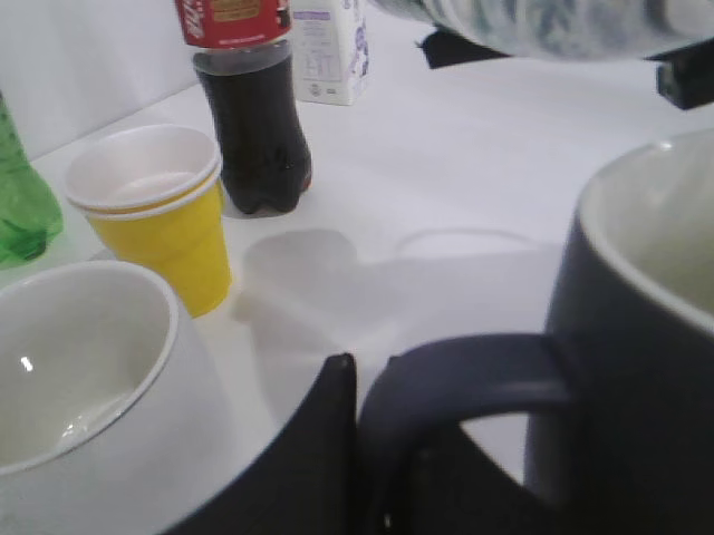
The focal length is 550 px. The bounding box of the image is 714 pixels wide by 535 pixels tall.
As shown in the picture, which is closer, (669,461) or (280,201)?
(669,461)

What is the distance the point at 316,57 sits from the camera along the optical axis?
480mm

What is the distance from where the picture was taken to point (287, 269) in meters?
0.323

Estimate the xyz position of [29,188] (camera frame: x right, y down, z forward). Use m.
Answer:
(-0.196, -0.036, 0.332)

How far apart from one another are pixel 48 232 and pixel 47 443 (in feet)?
0.568

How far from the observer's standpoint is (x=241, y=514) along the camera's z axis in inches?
2.53

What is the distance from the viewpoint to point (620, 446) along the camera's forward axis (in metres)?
0.074

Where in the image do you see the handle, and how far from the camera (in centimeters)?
(469, 373), 7.9 centimeters

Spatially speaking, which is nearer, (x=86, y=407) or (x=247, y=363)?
(x=86, y=407)

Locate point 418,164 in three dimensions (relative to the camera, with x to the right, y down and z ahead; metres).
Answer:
(0.046, -0.063, 0.406)

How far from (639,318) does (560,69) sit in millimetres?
503

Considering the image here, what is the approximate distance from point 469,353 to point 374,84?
477 mm

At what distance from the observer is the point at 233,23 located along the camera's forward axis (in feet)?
0.939

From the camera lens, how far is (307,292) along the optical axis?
0.306 meters

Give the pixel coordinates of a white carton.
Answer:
(329, 50)

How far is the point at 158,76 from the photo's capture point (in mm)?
514

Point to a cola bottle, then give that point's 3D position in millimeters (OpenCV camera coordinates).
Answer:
(251, 124), at (-63, -74, 327)

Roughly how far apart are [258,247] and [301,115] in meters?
0.191

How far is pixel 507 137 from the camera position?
0.425 meters

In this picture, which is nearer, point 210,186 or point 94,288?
point 94,288
